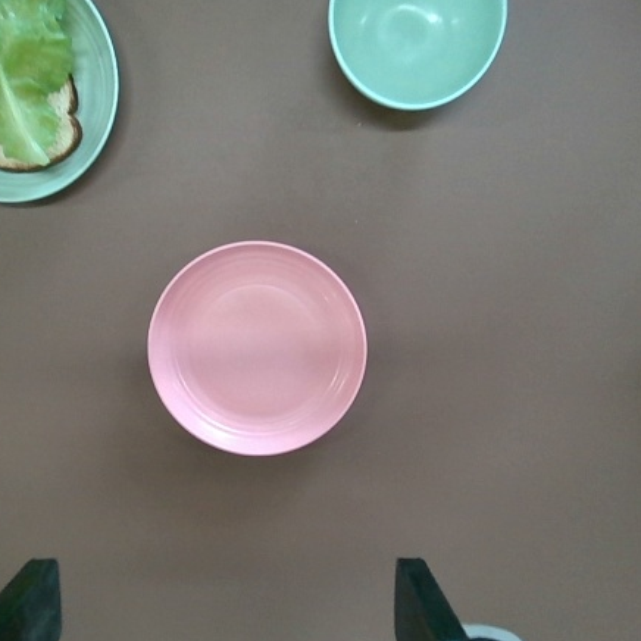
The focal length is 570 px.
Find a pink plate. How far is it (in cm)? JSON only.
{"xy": [258, 347], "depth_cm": 53.7}
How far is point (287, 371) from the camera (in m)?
0.540
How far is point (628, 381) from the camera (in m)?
0.535
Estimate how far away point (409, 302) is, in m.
0.526
